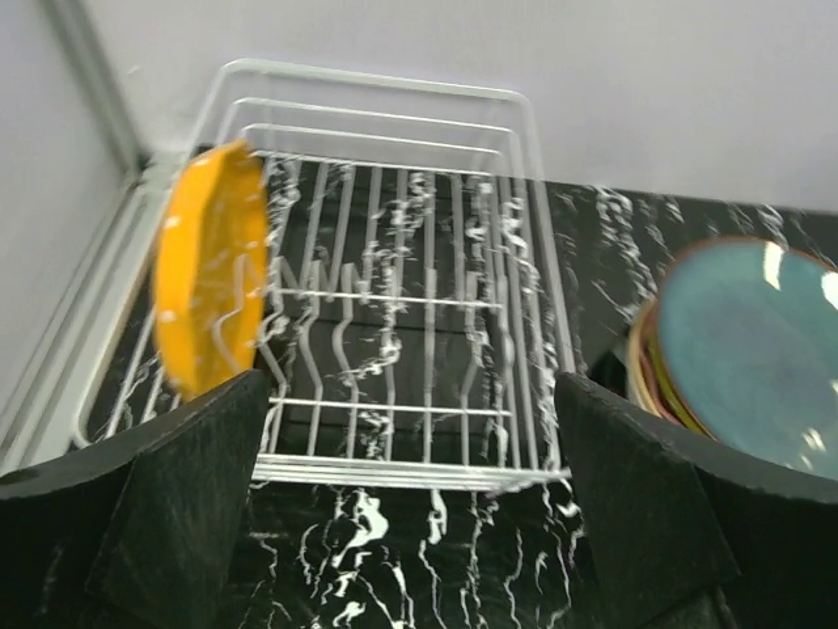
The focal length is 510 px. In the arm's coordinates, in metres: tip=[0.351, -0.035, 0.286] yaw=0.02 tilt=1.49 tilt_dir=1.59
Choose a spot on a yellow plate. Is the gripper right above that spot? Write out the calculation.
Yellow plate: pixel (214, 334)
Spot straight below the gripper: (375, 563)
Offset right in the image ≈ -0.125 m
Offset up in the image ≈ 0.126 m
Image right, in the arm's axes = (cos(yaw), sin(yaw)) = (cos(0.02), sin(0.02)) = (1.000, 0.020)
Image up, in the arm's axes = (-sin(yaw), cos(yaw)) = (-0.020, 1.000)
Move = offset right × image right + offset up × image up = -0.125 × (1.000, 0.020) + 0.126 × (-0.020, 1.000) = (-0.128, 0.123) m
New position = tip + move = (0.351, -0.035) + (-0.128, 0.123) = (0.223, 0.088) m
Distance to move = √((-0.128)² + 0.123²) = 0.178 m
Lined up (within 0.02 m)? 0.178 ≥ 0.02, so no
